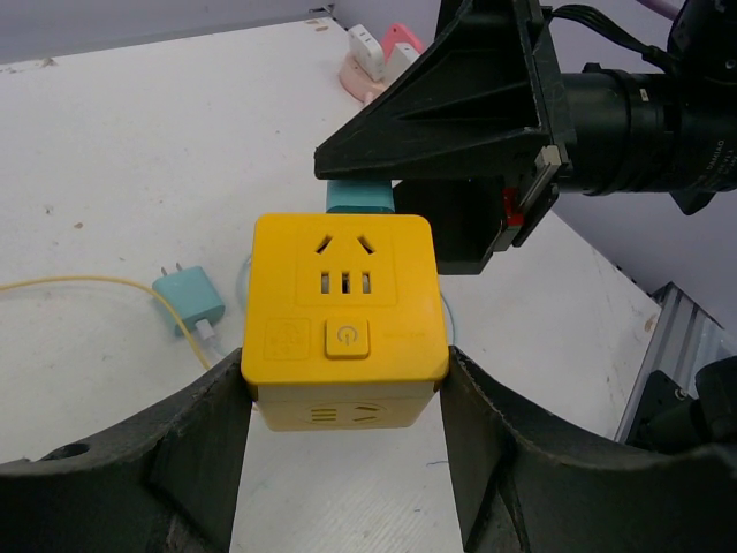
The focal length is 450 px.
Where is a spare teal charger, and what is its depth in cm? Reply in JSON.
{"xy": [190, 301], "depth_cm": 34.7}
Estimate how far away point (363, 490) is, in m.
0.34
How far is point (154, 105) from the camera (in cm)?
48.5
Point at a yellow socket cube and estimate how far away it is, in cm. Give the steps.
Location: (343, 303)
Edge pixels: (245, 322), (443, 322)
Apparent size = 443 - 245 = 198 px
Real size: about 5.7 cm
Depth = focal length * real size / apparent size = 450 * 5.7 / 198 = 13.0 cm
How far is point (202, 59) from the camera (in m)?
0.56
